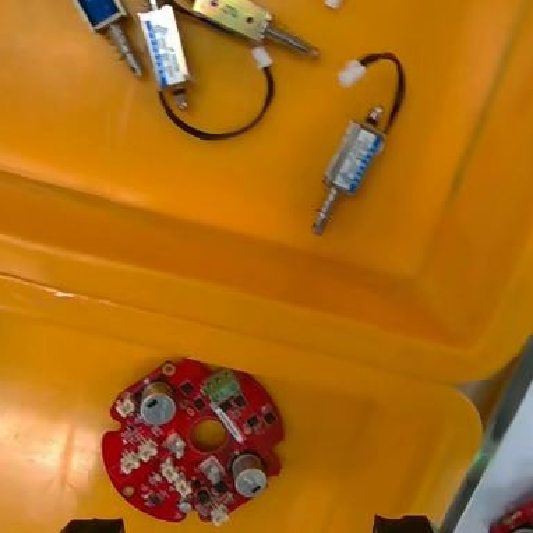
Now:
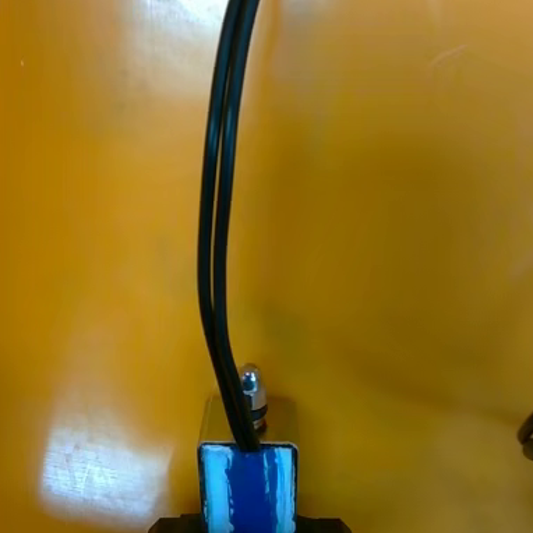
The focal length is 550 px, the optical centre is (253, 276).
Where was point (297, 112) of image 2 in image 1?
out of view
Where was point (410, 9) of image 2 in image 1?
out of view
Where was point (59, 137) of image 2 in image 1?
out of view
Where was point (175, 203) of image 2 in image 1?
out of view
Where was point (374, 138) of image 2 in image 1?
out of view
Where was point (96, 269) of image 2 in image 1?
out of view
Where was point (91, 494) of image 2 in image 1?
out of view
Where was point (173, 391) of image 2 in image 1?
out of view
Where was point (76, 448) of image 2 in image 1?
out of view
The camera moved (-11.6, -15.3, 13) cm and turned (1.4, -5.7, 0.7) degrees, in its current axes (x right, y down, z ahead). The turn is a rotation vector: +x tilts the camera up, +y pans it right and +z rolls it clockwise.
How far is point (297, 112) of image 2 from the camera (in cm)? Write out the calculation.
Same point in image 1: out of view, so can't triangulate
Depth ≈ 8.3 cm
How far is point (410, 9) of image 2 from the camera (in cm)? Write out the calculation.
Same point in image 1: out of view, so can't triangulate
Depth ≈ 7.8 cm
